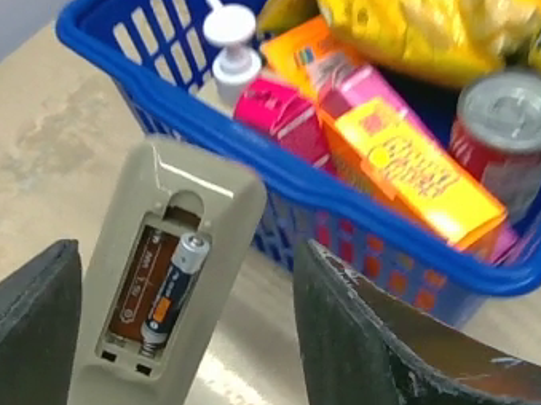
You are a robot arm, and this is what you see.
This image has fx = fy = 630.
Work out how far the remote control at (201, 187) is from the camera's viewpoint. Approximately 20.1 centimetres
Which of the surface at (481, 27) and the surface at (181, 96) is the camera farther from? The surface at (481, 27)
Please report the distance between the lens and the surface at (458, 225). Approximately 33.1 centimetres
Estimate how far from the lens the surface at (537, 196) is. Approximately 47.5 centimetres
The surface at (185, 201) and the surface at (485, 45): which is further from the camera? The surface at (485, 45)
How far back from the lens is the surface at (185, 342)? Approximately 21.5 centimetres
Find the real distance, not the image one, between the surface at (181, 96) and the remote control at (201, 187). Approximately 12.5 centimetres
